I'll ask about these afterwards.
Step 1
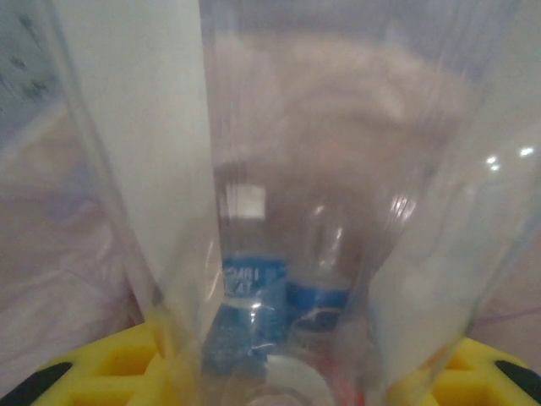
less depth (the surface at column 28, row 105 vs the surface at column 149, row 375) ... The surface at column 149, row 375
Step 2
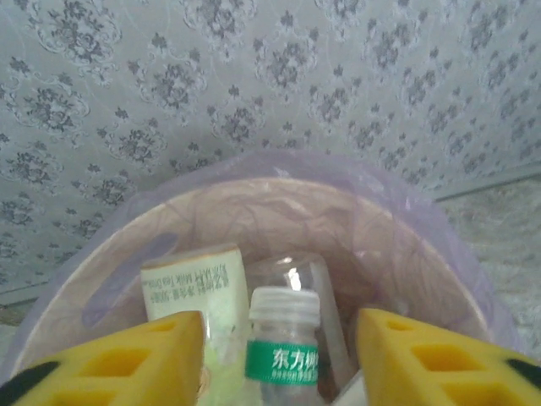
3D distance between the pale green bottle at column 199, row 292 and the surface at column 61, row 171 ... 0.281 m
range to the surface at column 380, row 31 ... 0.334 m
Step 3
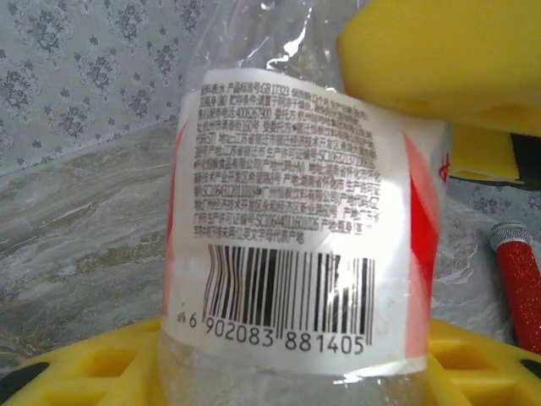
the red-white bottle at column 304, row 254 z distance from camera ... 0.050 m
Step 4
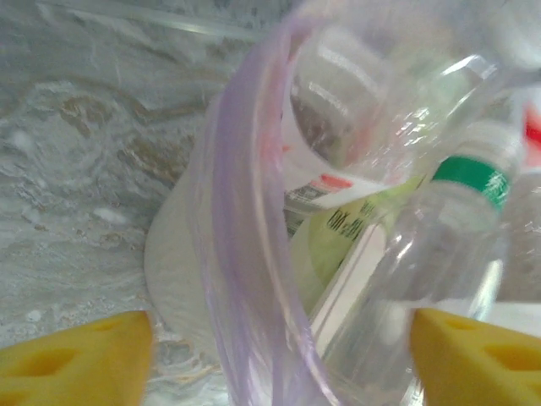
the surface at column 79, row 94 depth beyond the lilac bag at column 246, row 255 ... 0.259 m
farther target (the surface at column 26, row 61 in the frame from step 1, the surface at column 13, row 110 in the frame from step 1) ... The surface at column 13, row 110 in the frame from step 1
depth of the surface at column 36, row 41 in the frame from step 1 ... 0.289 m
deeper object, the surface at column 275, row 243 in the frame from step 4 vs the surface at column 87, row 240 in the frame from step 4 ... The surface at column 87, row 240 in the frame from step 4
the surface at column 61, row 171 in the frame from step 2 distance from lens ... 0.370 m
